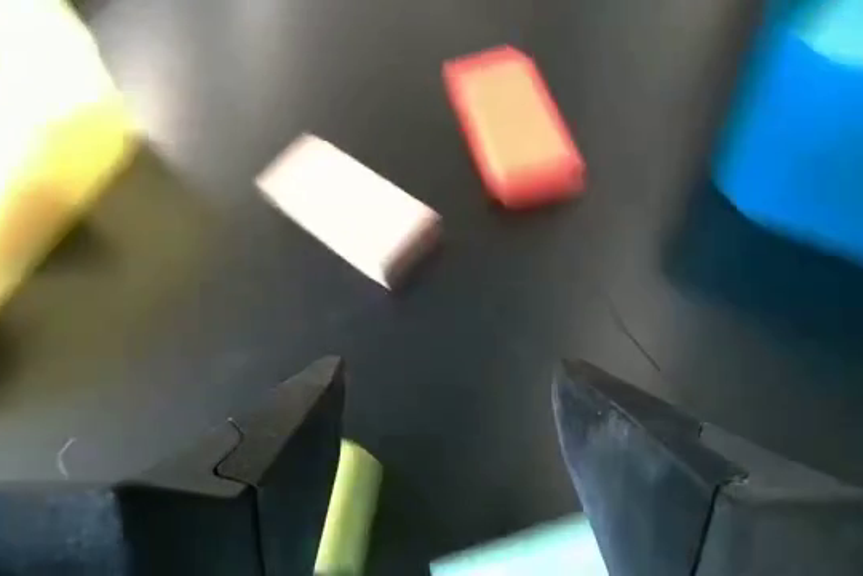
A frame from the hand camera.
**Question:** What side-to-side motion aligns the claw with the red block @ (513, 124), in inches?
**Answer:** 1.1 to the right

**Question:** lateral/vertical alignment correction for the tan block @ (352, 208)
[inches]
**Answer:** 1.2 to the left, 0.8 up

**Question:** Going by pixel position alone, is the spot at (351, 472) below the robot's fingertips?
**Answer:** yes

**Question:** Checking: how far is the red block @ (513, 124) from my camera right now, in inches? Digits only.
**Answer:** 7.5

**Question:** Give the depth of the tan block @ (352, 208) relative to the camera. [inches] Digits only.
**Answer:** 7.1

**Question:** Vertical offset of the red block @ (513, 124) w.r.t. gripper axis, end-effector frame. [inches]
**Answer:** 1.9 up

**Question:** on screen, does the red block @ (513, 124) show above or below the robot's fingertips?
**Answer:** above

